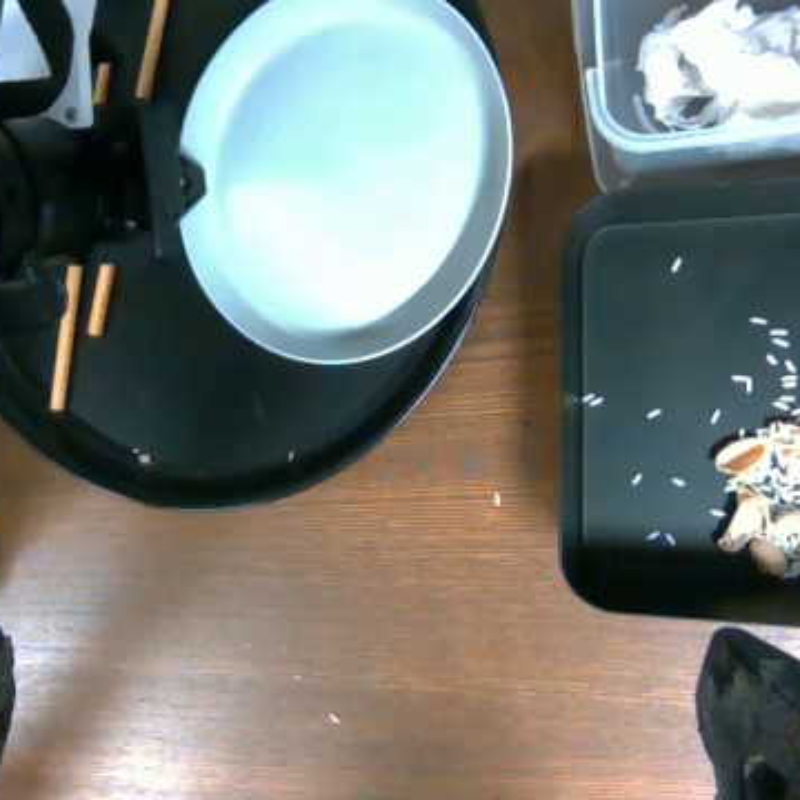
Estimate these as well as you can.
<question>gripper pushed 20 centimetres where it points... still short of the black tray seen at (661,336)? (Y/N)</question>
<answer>Y</answer>
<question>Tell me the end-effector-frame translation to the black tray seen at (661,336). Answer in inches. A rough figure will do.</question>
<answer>6 to the right / 2 down / 10 forward</answer>
